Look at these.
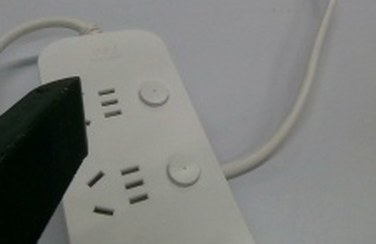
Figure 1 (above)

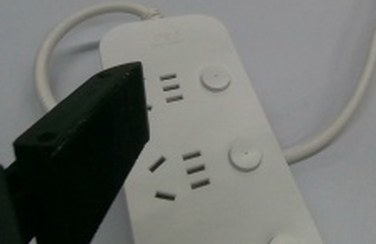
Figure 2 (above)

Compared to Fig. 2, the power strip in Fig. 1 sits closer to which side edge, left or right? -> left
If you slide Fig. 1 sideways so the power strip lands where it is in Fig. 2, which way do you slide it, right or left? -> right
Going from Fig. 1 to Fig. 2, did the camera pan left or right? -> left
